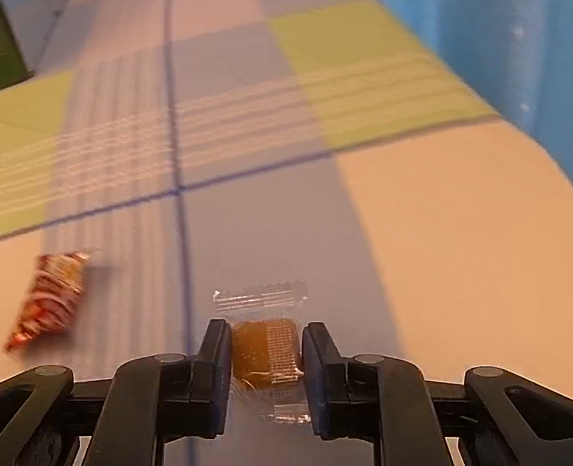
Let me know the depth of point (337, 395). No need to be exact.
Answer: around 9 cm
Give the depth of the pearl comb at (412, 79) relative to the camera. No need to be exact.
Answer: no pearl comb visible
